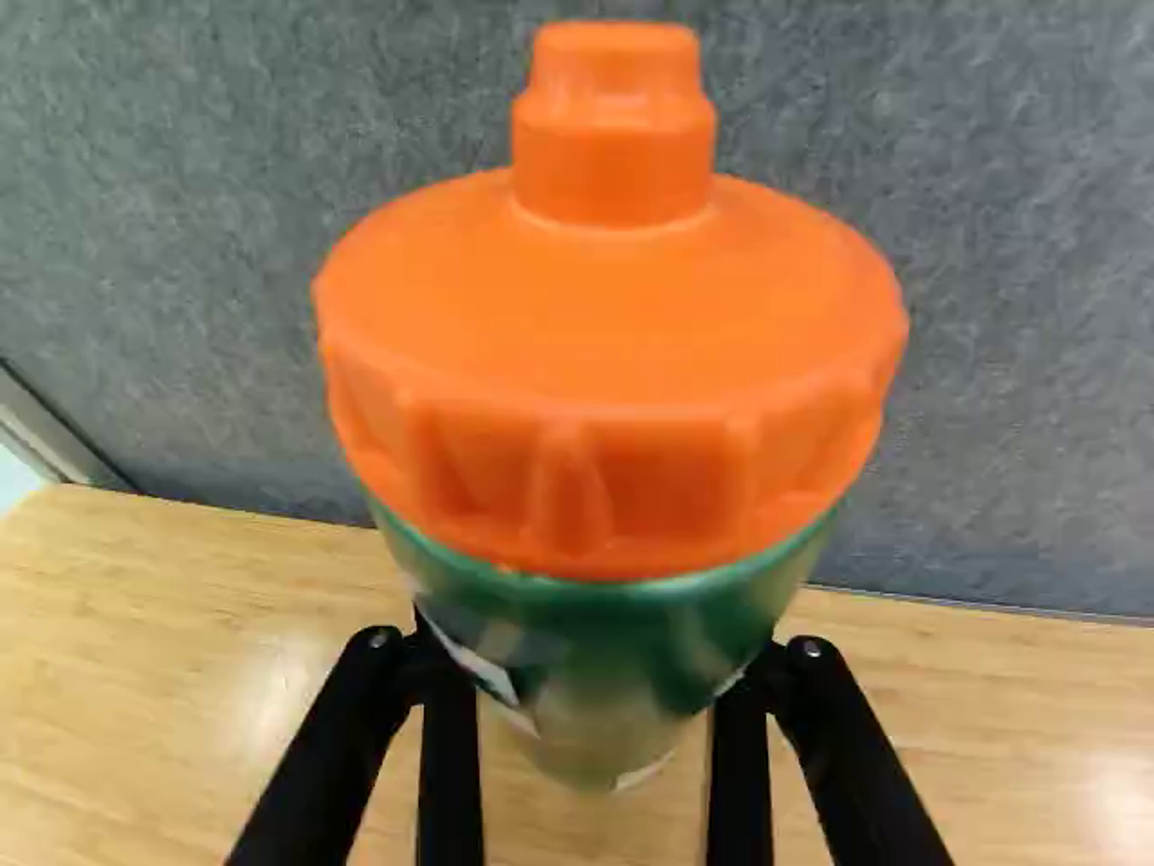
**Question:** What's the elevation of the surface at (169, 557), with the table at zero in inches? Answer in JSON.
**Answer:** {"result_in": 0.0}

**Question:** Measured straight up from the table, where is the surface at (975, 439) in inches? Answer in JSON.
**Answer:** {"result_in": 3.6}

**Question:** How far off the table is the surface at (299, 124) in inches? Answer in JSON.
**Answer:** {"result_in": 7.6}

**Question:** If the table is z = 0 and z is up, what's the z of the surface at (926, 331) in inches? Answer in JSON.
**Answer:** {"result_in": 5.5}

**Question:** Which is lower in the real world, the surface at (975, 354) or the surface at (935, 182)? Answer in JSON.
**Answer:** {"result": "surface at (975, 354)"}

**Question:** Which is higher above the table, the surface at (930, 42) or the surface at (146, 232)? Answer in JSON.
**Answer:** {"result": "surface at (930, 42)"}

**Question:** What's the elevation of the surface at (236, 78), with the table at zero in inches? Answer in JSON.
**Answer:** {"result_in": 8.0}

